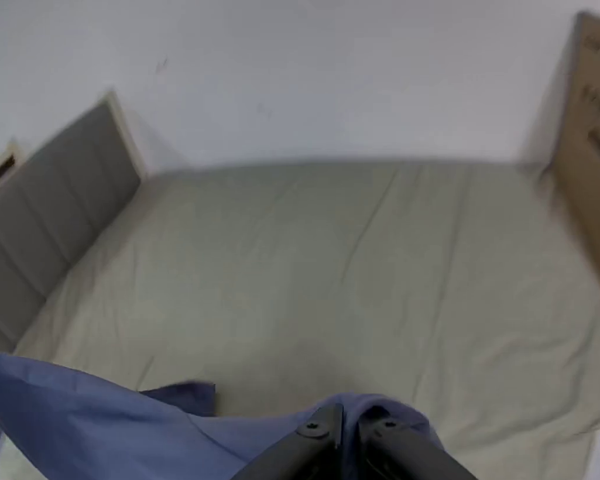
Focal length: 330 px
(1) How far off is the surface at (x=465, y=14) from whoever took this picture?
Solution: Roughly 0.667 m from the viewpoint.
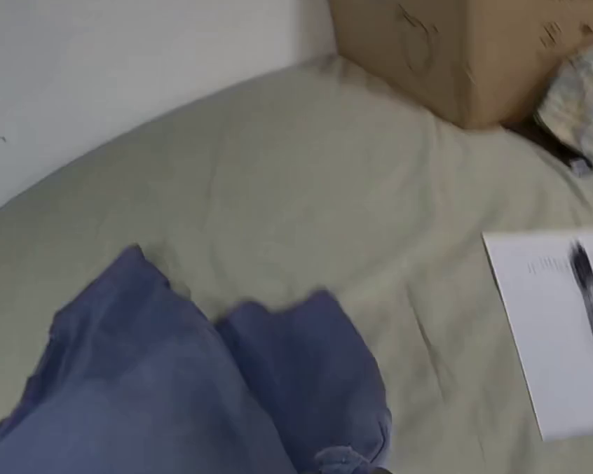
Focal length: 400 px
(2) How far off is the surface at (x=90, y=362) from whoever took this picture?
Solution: Roughly 0.368 m from the viewpoint.
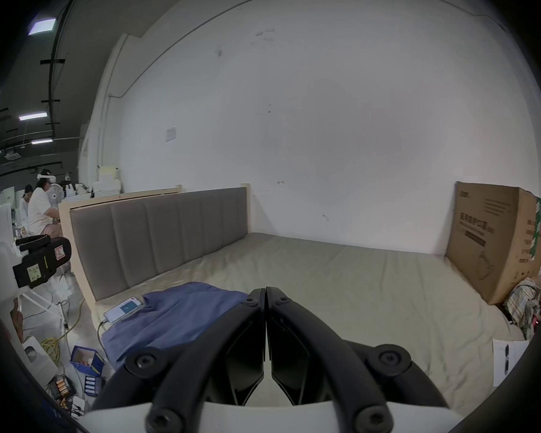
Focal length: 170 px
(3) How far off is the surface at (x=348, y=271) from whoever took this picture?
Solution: Roughly 0.581 m from the viewpoint.
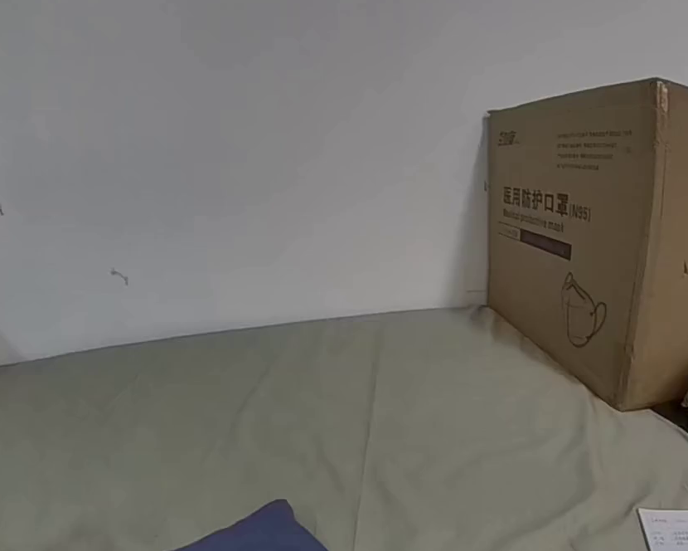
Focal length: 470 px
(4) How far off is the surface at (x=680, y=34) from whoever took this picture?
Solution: Roughly 1.038 m from the viewpoint.
